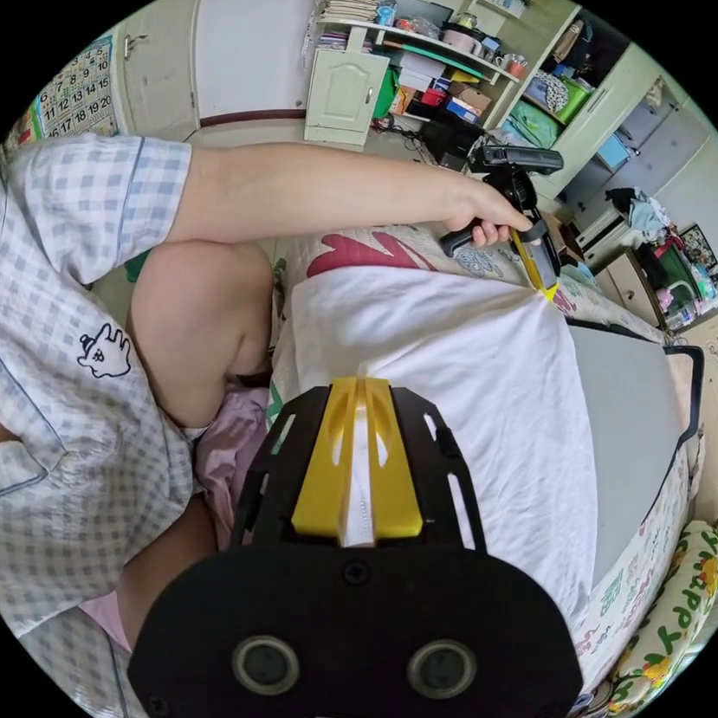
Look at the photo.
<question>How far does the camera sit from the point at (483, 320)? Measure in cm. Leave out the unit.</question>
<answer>27.5</answer>
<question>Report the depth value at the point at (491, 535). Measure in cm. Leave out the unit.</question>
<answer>18.8</answer>
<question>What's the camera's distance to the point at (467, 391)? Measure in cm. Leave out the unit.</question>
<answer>23.2</answer>
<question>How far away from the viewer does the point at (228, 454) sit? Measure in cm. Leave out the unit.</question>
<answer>46.4</answer>
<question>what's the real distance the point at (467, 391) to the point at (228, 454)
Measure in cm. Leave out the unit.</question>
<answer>49.3</answer>
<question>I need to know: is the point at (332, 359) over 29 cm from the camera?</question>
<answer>no</answer>
